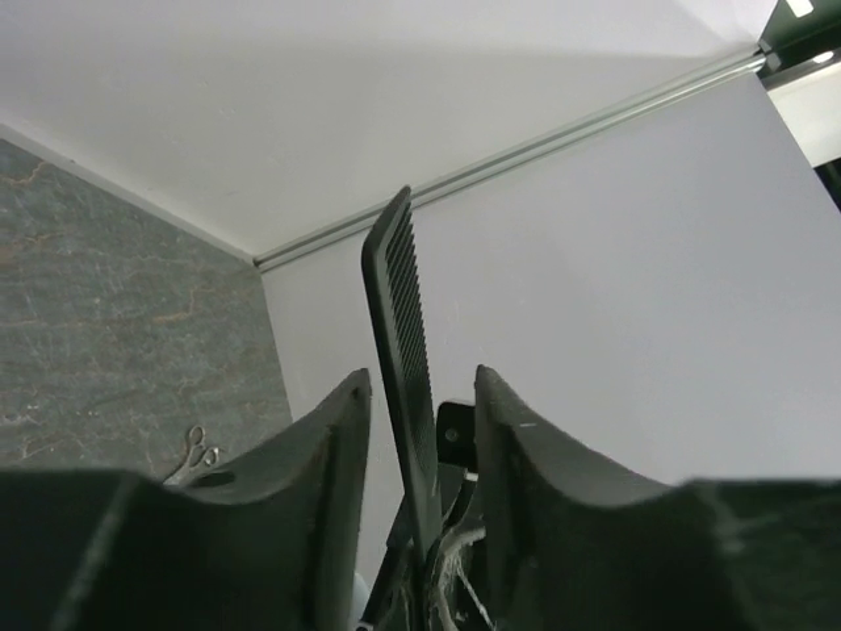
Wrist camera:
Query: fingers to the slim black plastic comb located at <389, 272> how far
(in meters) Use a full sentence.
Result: The straight-line distance between the gripper tips and the slim black plastic comb located at <389, 272> is 0.053 meters.
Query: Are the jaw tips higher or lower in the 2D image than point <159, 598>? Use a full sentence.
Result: In the 2D image, the jaw tips appear higher than point <159, 598>.
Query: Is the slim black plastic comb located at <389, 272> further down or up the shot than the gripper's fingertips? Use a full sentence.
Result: The slim black plastic comb located at <389, 272> is further up in the shot.
